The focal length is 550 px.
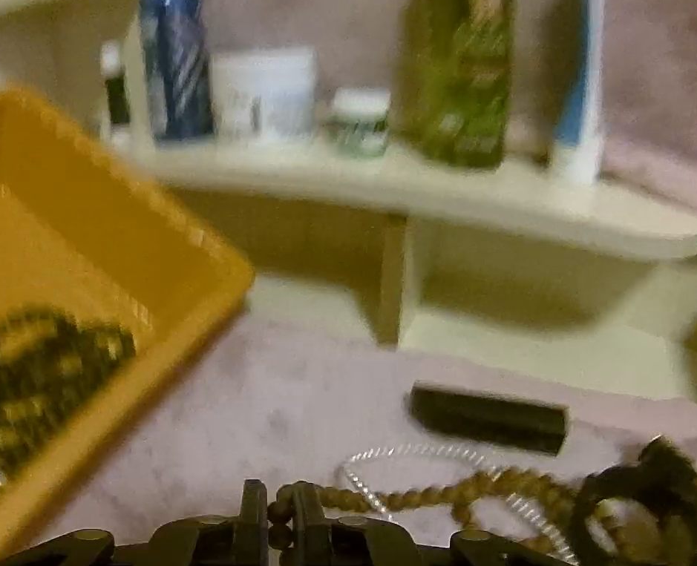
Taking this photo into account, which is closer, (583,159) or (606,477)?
(606,477)

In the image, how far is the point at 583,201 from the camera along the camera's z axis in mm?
265

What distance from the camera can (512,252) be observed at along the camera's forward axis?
36.1 cm

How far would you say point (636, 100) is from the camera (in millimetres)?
276

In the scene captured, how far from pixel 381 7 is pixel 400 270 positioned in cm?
16.0

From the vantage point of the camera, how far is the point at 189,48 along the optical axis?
318mm

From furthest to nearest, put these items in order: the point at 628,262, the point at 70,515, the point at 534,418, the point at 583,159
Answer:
the point at 628,262 > the point at 583,159 > the point at 534,418 > the point at 70,515

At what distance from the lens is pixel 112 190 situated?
30.9 centimetres

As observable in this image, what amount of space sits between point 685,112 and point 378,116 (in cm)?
18.1

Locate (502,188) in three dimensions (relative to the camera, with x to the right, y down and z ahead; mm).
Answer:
(79, -49, 273)

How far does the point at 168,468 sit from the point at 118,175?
17.8 cm

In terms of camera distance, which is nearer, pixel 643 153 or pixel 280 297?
pixel 643 153

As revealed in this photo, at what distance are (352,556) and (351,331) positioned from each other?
0.252m

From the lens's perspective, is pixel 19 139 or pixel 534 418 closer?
pixel 534 418

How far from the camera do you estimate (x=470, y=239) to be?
0.366m

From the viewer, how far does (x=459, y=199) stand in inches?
10.39

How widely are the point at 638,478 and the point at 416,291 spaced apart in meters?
0.177

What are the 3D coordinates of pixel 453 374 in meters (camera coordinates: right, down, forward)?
(0.057, 0.048, 0.289)

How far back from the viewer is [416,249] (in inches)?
12.38

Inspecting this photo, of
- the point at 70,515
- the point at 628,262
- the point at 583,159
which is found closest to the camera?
the point at 70,515

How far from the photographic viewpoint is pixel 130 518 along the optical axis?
0.654 feet

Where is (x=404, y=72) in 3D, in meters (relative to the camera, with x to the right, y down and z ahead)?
(0.036, -0.129, 0.321)

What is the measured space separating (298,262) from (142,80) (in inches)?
6.97
